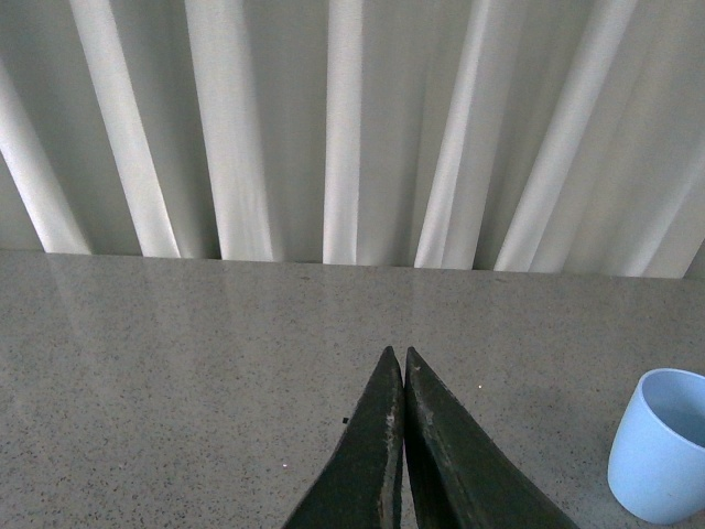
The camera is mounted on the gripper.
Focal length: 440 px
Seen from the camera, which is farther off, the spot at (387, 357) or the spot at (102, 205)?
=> spot at (102, 205)
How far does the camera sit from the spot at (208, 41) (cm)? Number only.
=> 48.2
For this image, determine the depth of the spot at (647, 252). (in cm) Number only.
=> 64.2
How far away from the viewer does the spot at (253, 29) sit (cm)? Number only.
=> 48.1
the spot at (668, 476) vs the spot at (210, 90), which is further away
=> spot at (210, 90)
